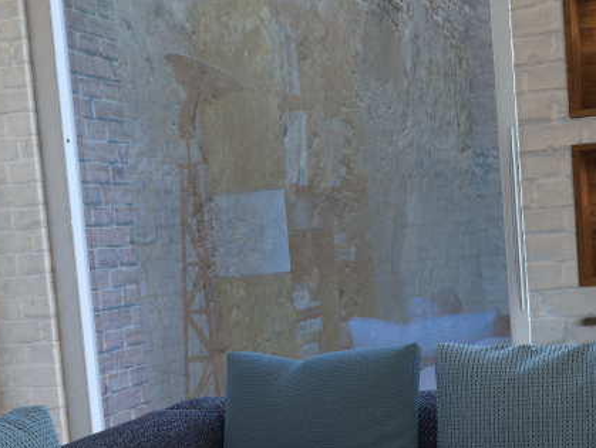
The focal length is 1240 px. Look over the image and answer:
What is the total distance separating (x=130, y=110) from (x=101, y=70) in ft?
0.53

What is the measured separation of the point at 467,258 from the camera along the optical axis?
3.66 meters

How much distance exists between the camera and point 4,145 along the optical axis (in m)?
4.07

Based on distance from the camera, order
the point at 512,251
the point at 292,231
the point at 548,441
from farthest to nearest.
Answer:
1. the point at 292,231
2. the point at 512,251
3. the point at 548,441

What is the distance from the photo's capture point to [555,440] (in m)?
2.88

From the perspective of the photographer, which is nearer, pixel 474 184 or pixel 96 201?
pixel 474 184

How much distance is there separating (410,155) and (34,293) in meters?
1.31

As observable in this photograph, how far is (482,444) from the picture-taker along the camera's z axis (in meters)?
2.94

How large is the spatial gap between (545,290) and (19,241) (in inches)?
68.6

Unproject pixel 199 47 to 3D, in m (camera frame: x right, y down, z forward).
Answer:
(-0.30, -0.54, 3.94)

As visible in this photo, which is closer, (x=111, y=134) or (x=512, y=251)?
(x=512, y=251)

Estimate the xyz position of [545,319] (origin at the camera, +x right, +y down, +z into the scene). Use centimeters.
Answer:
(66, 26, 331)

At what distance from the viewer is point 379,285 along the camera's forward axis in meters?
3.75

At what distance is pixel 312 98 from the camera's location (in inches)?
150

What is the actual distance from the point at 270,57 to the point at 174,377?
3.46 feet

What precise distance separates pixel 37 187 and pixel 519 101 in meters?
1.60

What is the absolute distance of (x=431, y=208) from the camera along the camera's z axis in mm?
3694

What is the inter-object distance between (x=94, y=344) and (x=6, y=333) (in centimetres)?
29

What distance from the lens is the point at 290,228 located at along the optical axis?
3.84m

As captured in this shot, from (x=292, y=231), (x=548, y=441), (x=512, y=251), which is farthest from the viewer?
(x=292, y=231)

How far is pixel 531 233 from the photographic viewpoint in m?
3.32

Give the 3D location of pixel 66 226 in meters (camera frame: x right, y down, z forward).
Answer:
(-0.75, 0.01, 4.04)
